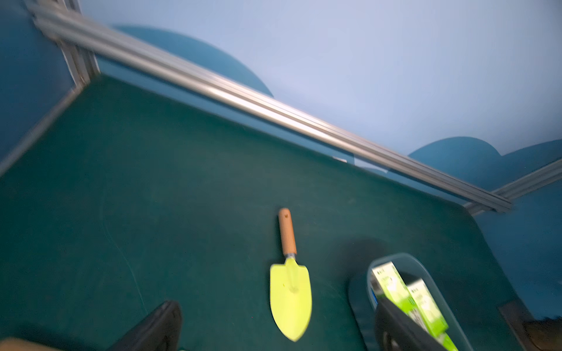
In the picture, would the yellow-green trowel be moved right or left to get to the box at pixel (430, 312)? right
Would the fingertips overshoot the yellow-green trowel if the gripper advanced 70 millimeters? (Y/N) N
